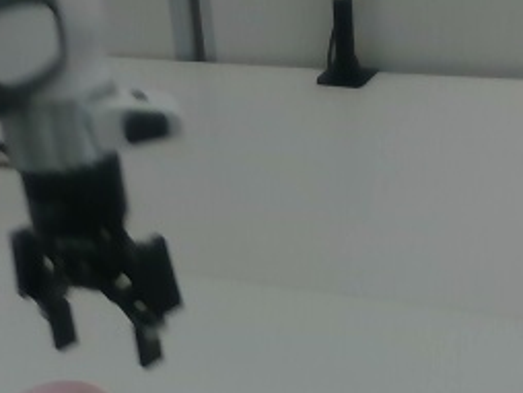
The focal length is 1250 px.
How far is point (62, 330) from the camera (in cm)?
99.6
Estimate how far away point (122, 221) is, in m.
0.911
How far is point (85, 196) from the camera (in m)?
0.885
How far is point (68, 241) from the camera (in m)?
0.932
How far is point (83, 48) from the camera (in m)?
0.850
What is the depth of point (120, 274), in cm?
92.9
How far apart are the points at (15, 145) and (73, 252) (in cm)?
10.0
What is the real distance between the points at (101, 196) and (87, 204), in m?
0.013
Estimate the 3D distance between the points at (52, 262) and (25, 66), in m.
0.190
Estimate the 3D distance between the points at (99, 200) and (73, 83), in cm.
8.8
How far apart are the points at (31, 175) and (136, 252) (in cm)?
9.4
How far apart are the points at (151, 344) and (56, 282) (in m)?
0.090
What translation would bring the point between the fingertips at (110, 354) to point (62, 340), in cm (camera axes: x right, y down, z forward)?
-3.9, -1.1, 2.0
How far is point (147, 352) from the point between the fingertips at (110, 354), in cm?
5.2
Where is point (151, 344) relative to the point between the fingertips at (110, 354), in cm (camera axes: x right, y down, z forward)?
3.3, -0.8, -4.8
